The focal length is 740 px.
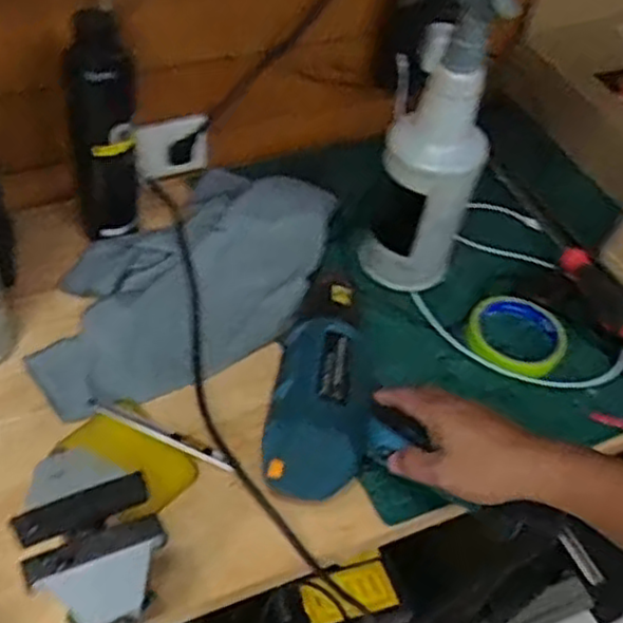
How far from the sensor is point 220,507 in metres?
0.572

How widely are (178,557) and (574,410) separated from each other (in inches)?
14.51

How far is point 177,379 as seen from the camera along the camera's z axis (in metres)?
0.635

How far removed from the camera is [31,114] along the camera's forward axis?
2.265ft

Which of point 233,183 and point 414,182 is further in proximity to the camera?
point 233,183

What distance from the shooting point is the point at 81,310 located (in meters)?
0.668

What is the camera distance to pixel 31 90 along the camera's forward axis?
0.679 m

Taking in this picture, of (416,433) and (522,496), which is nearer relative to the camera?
(522,496)

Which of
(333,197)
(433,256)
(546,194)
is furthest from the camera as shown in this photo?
(546,194)

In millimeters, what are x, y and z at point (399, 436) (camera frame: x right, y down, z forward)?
(66, 96, 570)

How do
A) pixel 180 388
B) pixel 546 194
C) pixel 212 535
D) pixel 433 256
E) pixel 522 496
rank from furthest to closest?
1. pixel 546 194
2. pixel 433 256
3. pixel 180 388
4. pixel 212 535
5. pixel 522 496

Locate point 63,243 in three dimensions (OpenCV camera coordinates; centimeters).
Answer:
(-24.3, -6.7, 70.8)

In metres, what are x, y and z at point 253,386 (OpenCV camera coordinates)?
(-0.051, 0.067, 0.646)

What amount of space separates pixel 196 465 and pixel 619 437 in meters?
0.368

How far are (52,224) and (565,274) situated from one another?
1.663ft

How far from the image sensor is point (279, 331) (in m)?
0.682

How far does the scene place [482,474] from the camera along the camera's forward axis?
1.668 feet

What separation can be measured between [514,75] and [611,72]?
12.4cm

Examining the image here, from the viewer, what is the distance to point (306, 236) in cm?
72.3

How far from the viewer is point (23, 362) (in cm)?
62.1

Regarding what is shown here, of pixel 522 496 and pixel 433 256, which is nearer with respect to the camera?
pixel 522 496

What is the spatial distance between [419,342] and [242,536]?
0.831 feet

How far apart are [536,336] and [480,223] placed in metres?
0.152
